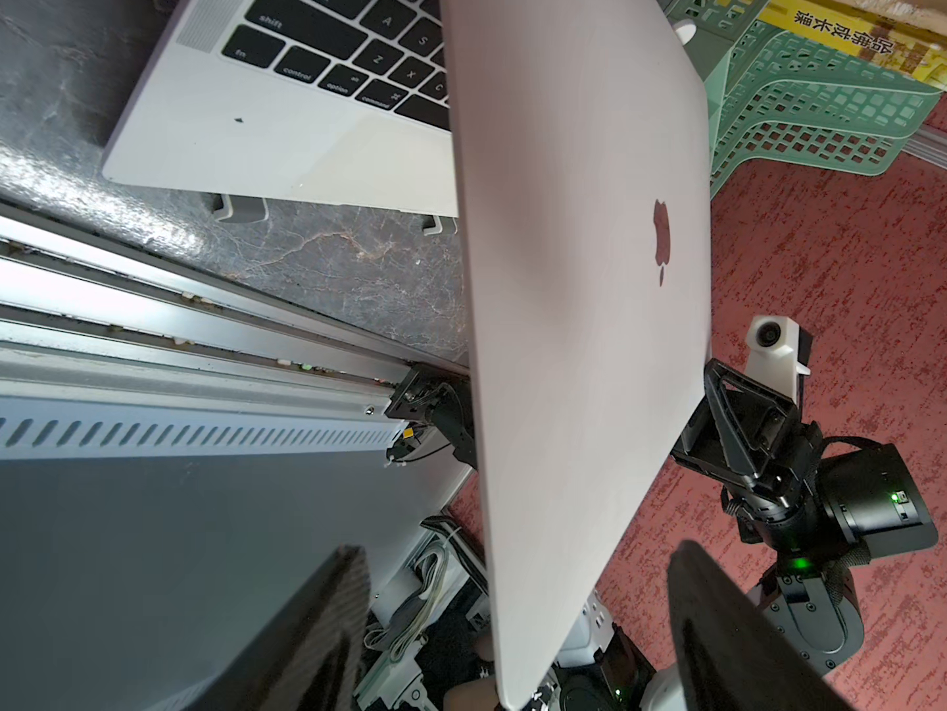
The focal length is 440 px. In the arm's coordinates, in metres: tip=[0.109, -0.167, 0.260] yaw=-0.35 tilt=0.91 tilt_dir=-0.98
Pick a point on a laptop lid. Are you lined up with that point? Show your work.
Laptop lid: at (580, 130)
Going straight down, the gripper lands at: (139, 128)
Offset right in the picture ≈ 0.092 m
Offset up in the picture ≈ 0.026 m
Picture right, in the arm's axes = (cos(yaw), sin(yaw)) = (cos(-0.35), sin(-0.35)) = (0.939, -0.343)
Picture up, in the arm's axes = (-sin(yaw), cos(yaw)) = (0.343, 0.939)
Move = offset right × picture right + offset up × picture up = 0.092 × (0.939, -0.343) + 0.026 × (0.343, 0.939) = (0.095, -0.007) m
Target = tip + move = (0.109, -0.167) + (0.095, -0.007) = (0.204, -0.174) m
Length of the move = √(0.095² + (-0.007)²) = 0.095 m
Lined up (within 0.02 m)? 0.095 ≥ 0.02, so no
